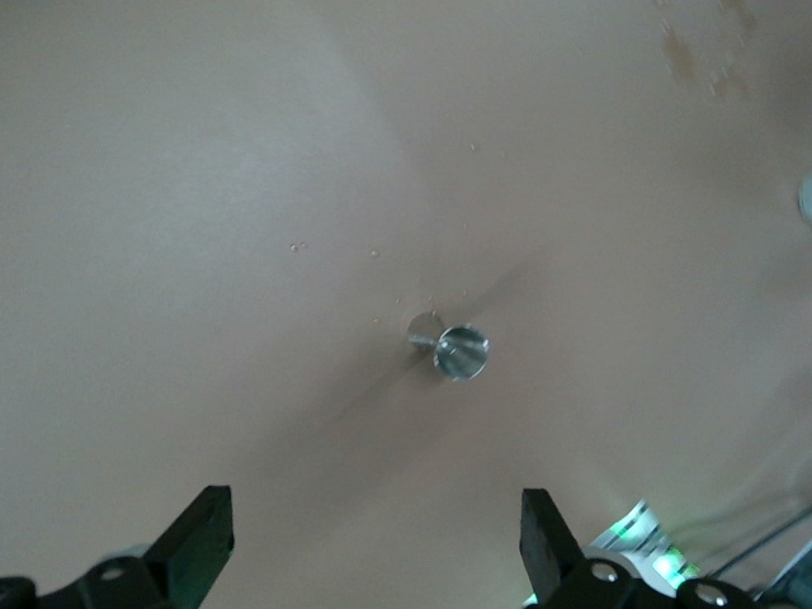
lateral correction for the steel conical jigger	right
camera depth of the steel conical jigger	20.4 in
